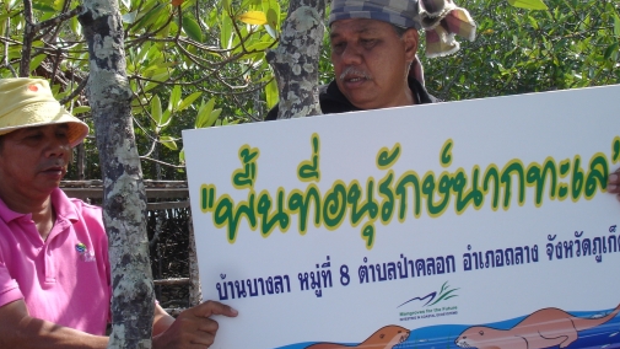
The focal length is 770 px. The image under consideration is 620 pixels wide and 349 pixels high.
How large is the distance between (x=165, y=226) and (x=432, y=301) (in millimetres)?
7946

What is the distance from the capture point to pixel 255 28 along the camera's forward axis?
10.9 ft

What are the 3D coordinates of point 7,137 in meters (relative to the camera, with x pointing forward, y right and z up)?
(2.29, -0.91, 0.11)

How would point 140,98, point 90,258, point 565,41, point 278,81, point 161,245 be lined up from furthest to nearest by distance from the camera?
point 161,245, point 565,41, point 140,98, point 90,258, point 278,81

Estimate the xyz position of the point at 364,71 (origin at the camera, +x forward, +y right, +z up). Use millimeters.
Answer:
(2367, 165, 313)

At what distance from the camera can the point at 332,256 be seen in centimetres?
196

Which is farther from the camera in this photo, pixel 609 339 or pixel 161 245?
pixel 161 245

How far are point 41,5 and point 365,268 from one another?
1.57 metres

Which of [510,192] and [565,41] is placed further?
[565,41]

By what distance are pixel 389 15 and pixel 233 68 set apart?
4.52 m

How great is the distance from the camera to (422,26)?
2600 mm

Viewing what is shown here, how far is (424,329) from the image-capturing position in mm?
2017

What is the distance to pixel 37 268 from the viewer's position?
2184 millimetres

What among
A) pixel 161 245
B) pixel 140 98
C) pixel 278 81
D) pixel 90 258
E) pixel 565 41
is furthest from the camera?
pixel 161 245

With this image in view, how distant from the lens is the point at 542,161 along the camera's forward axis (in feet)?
6.87

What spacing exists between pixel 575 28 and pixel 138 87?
15.6ft

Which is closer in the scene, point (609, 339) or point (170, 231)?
point (609, 339)

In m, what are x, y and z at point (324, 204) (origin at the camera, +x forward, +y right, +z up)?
(1.95, 0.04, -0.08)

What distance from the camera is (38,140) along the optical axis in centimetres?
231

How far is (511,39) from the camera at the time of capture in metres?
7.69

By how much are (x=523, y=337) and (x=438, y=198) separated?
1.44ft

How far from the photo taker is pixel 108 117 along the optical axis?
158 cm

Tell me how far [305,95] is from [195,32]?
1.12 meters
